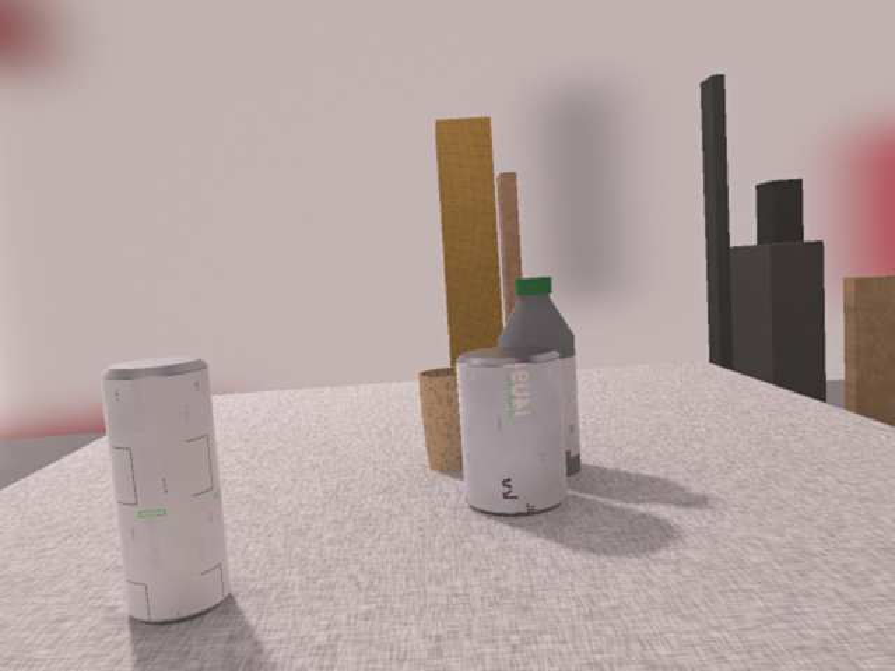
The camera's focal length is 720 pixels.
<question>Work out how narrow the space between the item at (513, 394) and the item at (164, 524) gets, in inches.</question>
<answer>6.9</answer>
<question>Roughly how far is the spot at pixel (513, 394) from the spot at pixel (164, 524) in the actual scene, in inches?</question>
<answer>9.0</answer>
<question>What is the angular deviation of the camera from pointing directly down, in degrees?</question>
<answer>84</answer>
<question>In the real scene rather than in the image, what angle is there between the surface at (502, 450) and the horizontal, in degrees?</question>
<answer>90</answer>
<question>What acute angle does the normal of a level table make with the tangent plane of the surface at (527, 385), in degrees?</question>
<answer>0</answer>
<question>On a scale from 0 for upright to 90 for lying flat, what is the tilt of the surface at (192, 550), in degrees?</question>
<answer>0</answer>
